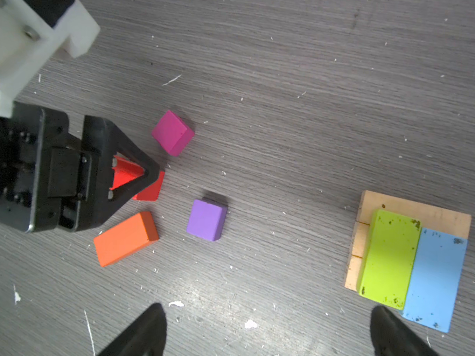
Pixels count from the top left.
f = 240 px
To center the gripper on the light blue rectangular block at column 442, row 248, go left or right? Right.
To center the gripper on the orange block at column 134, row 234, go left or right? Left.
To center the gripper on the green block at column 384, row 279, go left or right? Right.
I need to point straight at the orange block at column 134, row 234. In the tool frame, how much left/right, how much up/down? 12.9 centimetres to the left, 5.8 centimetres down.
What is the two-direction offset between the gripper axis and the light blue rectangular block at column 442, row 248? 11.7 centimetres to the right, 2.1 centimetres down.
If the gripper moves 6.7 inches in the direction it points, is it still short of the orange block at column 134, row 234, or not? No.
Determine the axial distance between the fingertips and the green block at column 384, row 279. Approx. 5.6 centimetres.
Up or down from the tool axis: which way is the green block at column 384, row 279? Down.
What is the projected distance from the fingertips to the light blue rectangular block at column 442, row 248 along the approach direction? Approx. 5.9 centimetres.
